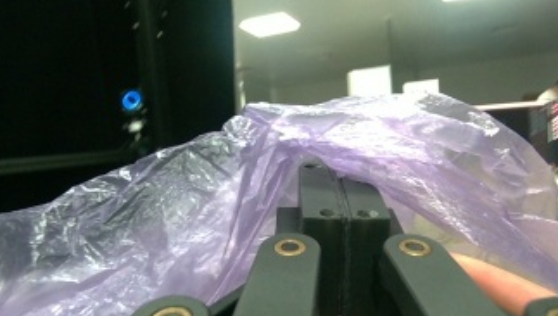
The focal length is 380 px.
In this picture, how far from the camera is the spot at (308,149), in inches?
4.7 in, roughly.
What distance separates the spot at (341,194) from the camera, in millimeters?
Somewhere near 94 mm.
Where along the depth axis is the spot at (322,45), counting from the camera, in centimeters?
Depth: 493.0 cm.
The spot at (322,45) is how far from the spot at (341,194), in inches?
Estimated: 200.3 in.
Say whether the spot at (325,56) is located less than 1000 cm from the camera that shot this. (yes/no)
yes
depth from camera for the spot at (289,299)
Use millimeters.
Approximately 60 mm.
